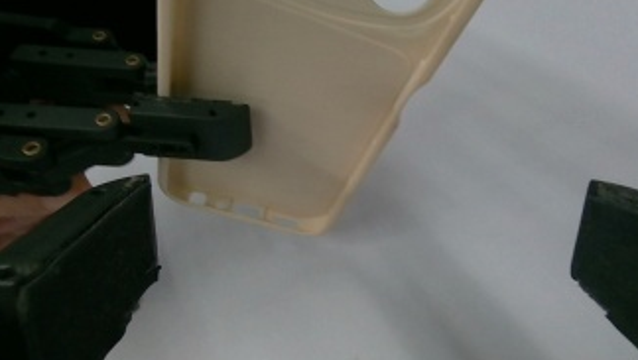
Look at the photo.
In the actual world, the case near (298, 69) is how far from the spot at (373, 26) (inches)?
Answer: 1.1 in
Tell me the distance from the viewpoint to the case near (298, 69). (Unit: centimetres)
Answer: 14.1 cm
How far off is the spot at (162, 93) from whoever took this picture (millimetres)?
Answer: 152 mm
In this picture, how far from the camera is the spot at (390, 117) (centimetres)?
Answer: 15.0 cm
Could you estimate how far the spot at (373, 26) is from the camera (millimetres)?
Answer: 128 mm
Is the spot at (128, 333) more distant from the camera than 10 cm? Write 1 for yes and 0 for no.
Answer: 1
